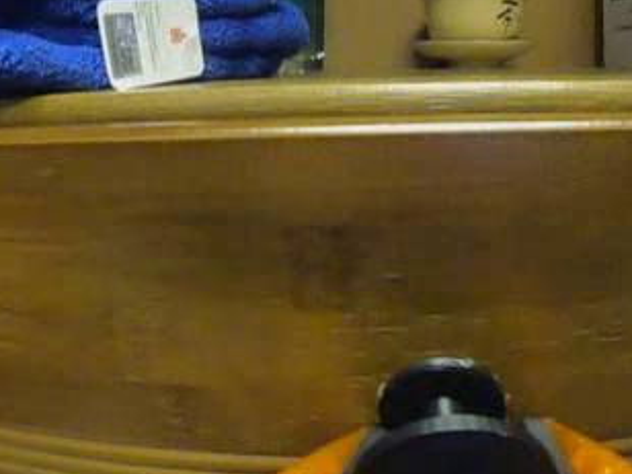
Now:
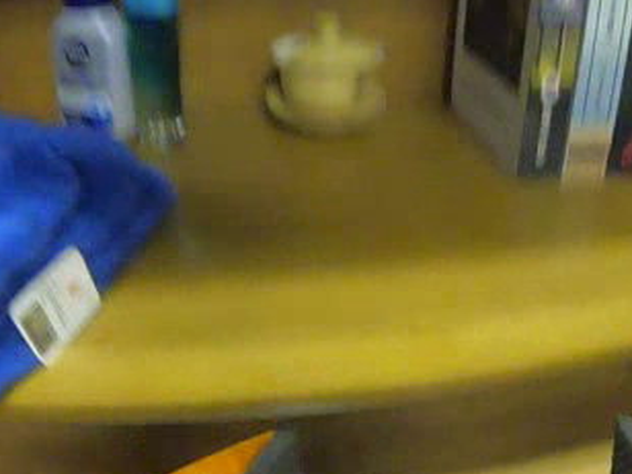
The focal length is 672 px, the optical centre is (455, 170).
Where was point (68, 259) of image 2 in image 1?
[178, 1]
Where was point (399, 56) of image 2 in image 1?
[548, 8]
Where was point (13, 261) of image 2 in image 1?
out of view
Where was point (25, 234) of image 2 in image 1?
out of view
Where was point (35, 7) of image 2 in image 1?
out of view
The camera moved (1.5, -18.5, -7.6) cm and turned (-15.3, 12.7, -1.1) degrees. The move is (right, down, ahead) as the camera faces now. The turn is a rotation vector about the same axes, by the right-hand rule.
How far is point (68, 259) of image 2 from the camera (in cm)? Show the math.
Same point in image 1: (178, 1)
Lens distortion: too large to triangulate
Depth by eye ≈ 26.5 cm
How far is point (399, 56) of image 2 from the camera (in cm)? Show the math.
Same point in image 1: (548, 8)
Lens distortion: too large to triangulate
Depth by eye ≈ 61.6 cm
